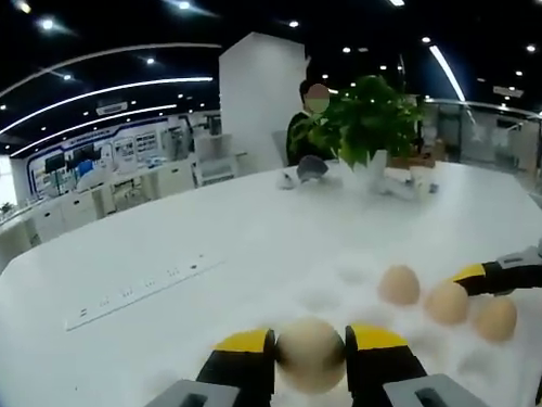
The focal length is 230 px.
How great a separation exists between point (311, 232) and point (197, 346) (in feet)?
0.96

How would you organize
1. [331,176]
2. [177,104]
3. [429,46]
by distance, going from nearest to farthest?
[331,176] < [429,46] < [177,104]

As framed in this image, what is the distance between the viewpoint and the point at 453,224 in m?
0.36

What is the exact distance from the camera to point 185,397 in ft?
0.15

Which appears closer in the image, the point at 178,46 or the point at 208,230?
the point at 208,230

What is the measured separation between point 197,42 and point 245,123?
177.3 cm

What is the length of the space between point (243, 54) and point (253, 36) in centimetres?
34.2

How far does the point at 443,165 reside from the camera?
1.09m

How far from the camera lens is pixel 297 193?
677mm

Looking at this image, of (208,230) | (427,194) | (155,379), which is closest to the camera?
(155,379)

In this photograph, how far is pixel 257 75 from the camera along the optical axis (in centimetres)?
290.0

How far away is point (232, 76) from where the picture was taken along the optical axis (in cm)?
330.6

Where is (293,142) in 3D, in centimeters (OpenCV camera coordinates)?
(6.6, -19.0, 69.8)

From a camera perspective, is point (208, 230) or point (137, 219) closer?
point (208, 230)

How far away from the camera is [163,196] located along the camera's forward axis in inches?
92.76

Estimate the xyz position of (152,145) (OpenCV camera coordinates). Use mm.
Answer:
(-2967, -1440, 5033)

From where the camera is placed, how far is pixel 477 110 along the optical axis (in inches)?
141.59

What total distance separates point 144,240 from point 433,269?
54.8cm

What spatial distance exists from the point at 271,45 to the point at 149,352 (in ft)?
12.31

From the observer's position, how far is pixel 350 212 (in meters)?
0.49

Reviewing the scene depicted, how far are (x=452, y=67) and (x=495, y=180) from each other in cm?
432.1

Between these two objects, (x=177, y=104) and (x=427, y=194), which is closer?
(x=427, y=194)

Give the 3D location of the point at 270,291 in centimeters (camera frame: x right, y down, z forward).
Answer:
(-0.3, 10.5, 26.3)
